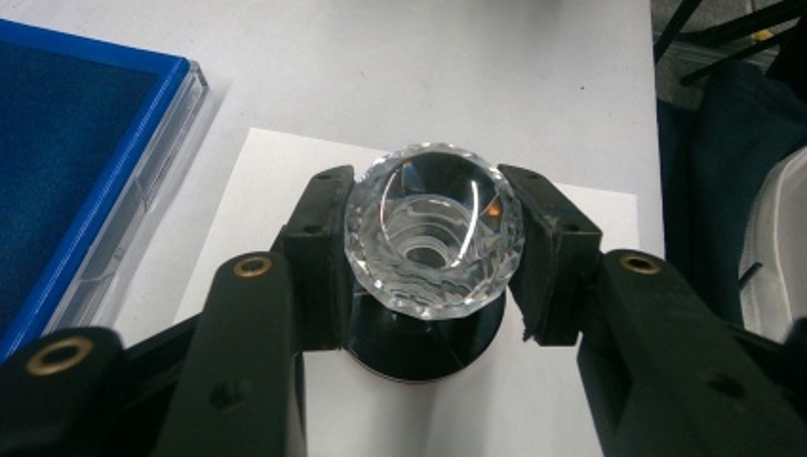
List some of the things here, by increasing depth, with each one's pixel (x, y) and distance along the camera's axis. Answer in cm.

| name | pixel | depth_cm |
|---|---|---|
| white paper sheet | [516, 398] | 12.6 |
| blue display case | [90, 130] | 13.6 |

